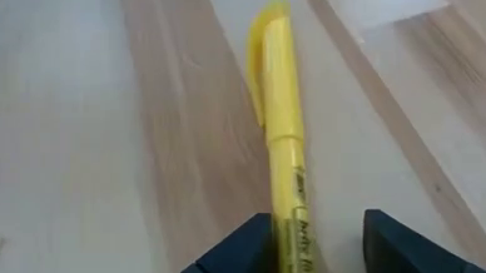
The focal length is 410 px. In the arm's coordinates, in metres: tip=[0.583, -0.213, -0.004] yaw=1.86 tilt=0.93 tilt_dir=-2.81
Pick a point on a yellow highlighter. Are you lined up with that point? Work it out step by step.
Yellow highlighter: pixel (287, 183)
Spot straight below the gripper: (321, 232)
Gap right in the picture ≈ -0.008 m
Gap up in the picture ≈ 0.005 m
Picture right, in the arm's axes = (cos(yaw), sin(yaw)) = (cos(1.86), sin(1.86)) = (-0.285, 0.958)
Picture up, in the arm's axes = (-sin(yaw), cos(yaw)) = (-0.958, -0.285)
Move = gap right × picture right + gap up × picture up = -0.008 × (-0.285, 0.958) + 0.005 × (-0.958, -0.285) = (-0.003, -0.009) m
New position = tip + move = (0.583, -0.213) + (-0.003, -0.009) = (0.580, -0.222) m
Length of the move = √((-0.003)² + (-0.009)²) = 0.009 m
Lined up (within 0.02 m)? 0.009 < 0.02, so yes
